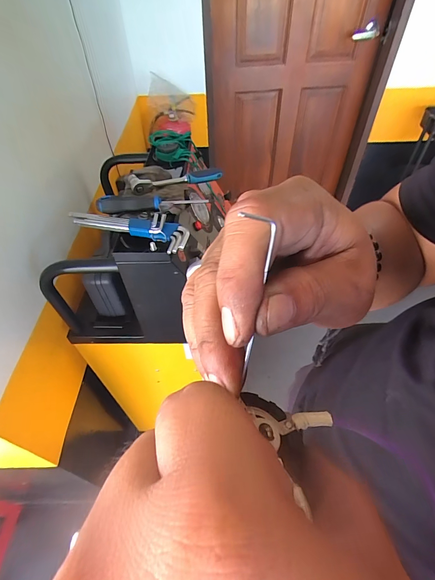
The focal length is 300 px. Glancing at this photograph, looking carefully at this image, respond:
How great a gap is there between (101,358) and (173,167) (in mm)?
478

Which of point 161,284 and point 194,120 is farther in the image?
point 194,120

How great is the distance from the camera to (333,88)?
1448 mm

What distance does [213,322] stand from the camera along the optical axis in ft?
0.374

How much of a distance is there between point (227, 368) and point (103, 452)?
3.975 feet

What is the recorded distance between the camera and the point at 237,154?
5.397 feet

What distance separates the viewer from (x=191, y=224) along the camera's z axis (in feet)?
1.960

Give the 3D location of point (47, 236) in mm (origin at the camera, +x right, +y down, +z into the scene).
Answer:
(-370, -117, 659)

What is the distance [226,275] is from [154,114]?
149.0cm

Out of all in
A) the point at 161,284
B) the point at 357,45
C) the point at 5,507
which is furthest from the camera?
the point at 357,45

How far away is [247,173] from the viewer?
1.741 m

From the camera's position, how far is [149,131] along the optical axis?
4.719 feet

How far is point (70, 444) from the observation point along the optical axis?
1062mm

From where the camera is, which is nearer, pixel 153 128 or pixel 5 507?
pixel 5 507

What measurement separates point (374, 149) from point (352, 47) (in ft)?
1.497

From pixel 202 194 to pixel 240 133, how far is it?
1.053 m

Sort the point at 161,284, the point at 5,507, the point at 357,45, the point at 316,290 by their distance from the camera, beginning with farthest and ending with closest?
1. the point at 357,45
2. the point at 5,507
3. the point at 161,284
4. the point at 316,290

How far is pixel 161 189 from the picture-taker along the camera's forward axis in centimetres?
56.7

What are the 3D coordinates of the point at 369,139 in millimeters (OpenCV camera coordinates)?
(765, -755, 1516)

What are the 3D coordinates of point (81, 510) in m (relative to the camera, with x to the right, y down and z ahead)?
(-0.493, 0.802, 1.099)

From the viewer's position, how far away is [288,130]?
1605 millimetres

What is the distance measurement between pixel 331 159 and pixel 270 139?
42.5cm
